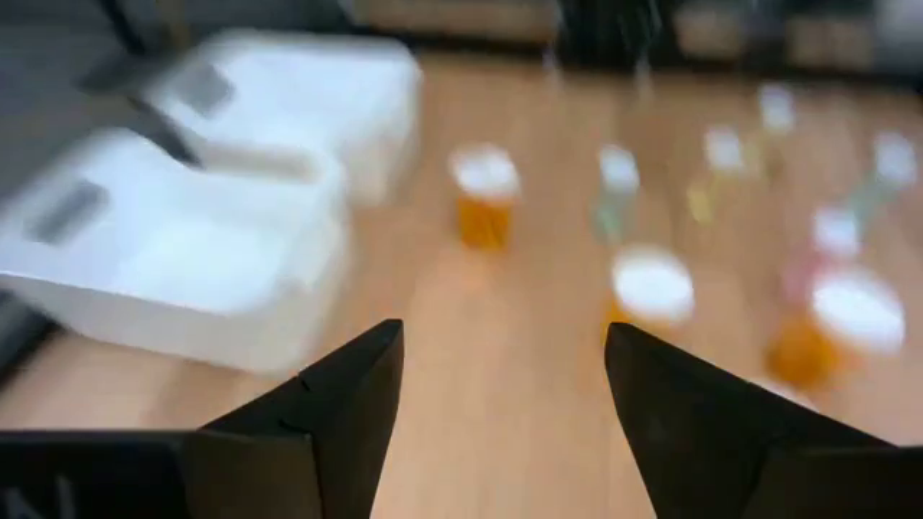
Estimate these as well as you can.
Input: If the white cap at (652, 280) were slid sideways to the farther side edge of the photo, which edge would it reach, right or left? Answer in JSON.
Output: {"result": "left"}
Input: Which gripper side, left or right, should face the white cap at (652, 280) for a sideways push, as the camera sees it? Answer in JSON.
Output: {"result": "right"}
Input: Pulling the white bin at (180, 261) to centre it in the picture: is the leading edge its right or left side? Answer in JSON.
Output: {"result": "right"}
